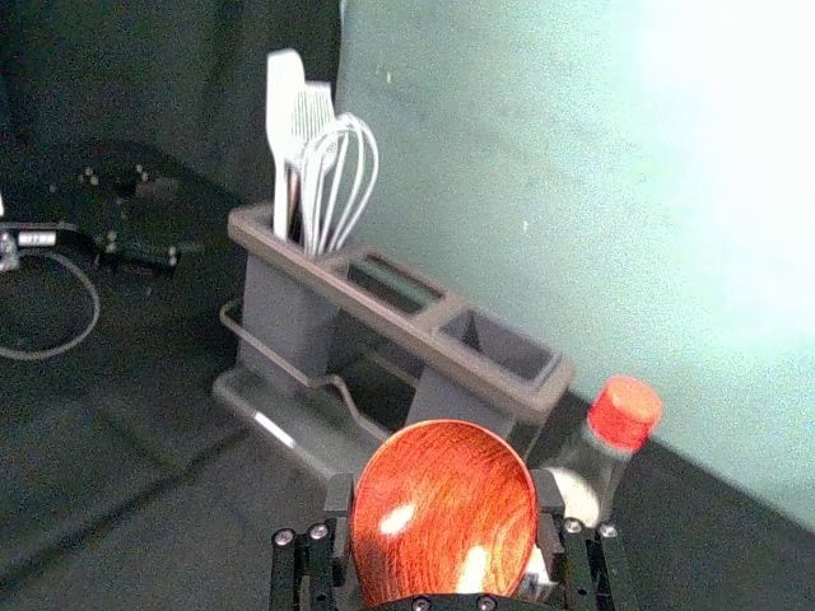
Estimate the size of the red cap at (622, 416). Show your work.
Actual size ~ 3.6 cm
Opposite edges: (608, 442), (642, 383)
Apparent size = sqrt((642 - 608)**2 + (442 - 383)**2) = 68 px
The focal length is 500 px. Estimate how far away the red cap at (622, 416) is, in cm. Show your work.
Distance from the camera = focal length * actual size / apparent size = 500 * 3.6 / 68 = 26.5 cm
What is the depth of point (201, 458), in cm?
35.9
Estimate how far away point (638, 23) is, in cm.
63.7
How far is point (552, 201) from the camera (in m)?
0.777
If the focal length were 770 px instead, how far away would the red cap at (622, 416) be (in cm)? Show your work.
Distance from the camera = focal length * actual size / apparent size = 770 * 3.6 / 68 = 40.8 cm
